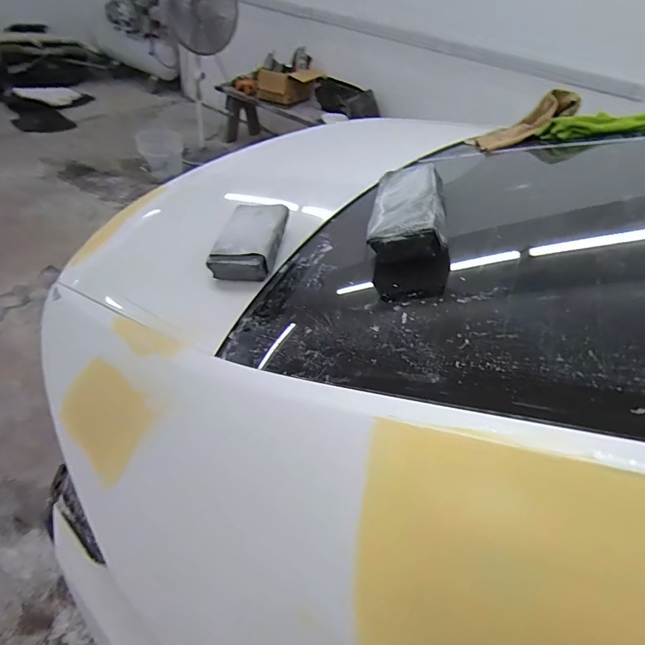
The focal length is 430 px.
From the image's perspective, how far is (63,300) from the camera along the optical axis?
1.879ft

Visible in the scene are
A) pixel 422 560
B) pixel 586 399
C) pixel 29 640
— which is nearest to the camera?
pixel 586 399

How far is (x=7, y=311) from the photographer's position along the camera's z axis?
2.078 m

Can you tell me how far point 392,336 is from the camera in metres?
0.384

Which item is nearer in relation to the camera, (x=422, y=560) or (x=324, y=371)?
(x=422, y=560)

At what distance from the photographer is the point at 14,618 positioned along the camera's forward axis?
1223mm

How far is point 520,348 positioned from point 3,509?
1852mm

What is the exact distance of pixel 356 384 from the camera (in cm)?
35.4

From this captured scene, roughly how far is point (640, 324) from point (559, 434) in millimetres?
122

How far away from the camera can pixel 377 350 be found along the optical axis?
376 mm

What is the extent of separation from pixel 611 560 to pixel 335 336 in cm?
25.8

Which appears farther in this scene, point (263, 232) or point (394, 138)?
point (394, 138)

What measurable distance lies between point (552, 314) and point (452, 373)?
100 millimetres

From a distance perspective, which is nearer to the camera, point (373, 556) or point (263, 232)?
point (373, 556)

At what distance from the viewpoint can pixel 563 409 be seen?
0.276 m

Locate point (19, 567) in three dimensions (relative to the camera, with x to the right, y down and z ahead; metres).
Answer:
(-0.944, 0.764, 1.338)

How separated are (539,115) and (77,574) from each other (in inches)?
45.02

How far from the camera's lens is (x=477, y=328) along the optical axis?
36.0 cm

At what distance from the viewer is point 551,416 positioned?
275 mm

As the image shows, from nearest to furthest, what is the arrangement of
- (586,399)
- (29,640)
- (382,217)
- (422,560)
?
(586,399)
(422,560)
(382,217)
(29,640)

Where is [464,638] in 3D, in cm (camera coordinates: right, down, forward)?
(9.6, 21.5, 29.2)

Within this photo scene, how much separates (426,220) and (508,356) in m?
0.201

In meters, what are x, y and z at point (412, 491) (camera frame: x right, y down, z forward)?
(0.065, 0.122, 0.311)
